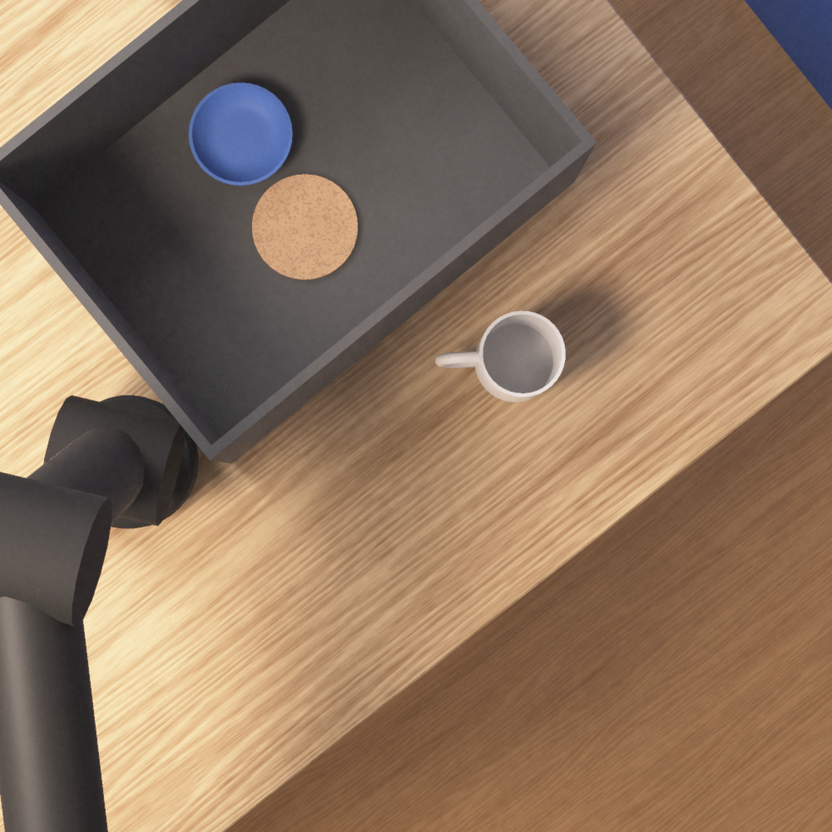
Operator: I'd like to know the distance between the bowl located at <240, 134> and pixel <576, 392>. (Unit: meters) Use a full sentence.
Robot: Measured in 3D, the distance from the bowl located at <240, 134> to pixel <576, 392> is 0.38 m.
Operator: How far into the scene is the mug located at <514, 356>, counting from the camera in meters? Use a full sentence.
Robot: In this image, the depth of the mug located at <514, 356> is roughly 1.46 m.
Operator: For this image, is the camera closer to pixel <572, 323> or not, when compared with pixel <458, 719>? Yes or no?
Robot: Yes
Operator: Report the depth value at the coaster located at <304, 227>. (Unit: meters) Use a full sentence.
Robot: Relative to the camera, the coaster located at <304, 227> sits at a depth of 1.46 m.
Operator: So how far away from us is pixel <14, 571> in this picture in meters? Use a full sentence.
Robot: From where the picture was taken, pixel <14, 571> is about 1.05 m away.
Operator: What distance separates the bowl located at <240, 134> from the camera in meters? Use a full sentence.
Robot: From the lens, the bowl located at <240, 134> is about 1.47 m away.
